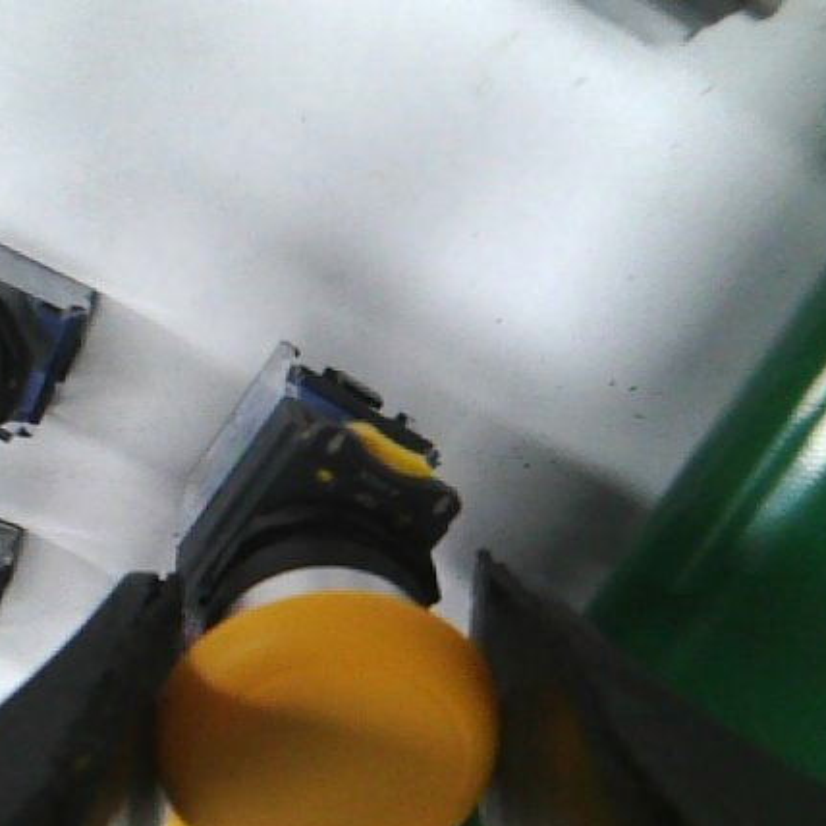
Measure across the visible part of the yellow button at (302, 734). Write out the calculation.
Actual size ≈ 3.7 cm
Opposite edges: (159, 734), (495, 734)
Size in pixels = 495 − 159 = 336 px
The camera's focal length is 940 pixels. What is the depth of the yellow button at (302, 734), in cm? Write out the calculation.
Depth = focal length × actual size / size in pixels = 940 × 3.7 / 336 = 10.4 cm
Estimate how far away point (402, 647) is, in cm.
10.1
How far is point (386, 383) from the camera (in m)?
0.207
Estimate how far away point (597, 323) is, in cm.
20.2
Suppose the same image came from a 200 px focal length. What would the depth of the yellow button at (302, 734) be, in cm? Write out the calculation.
Depth = focal length × actual size / size in pixels = 200 × 3.7 / 336 = 2.2 cm
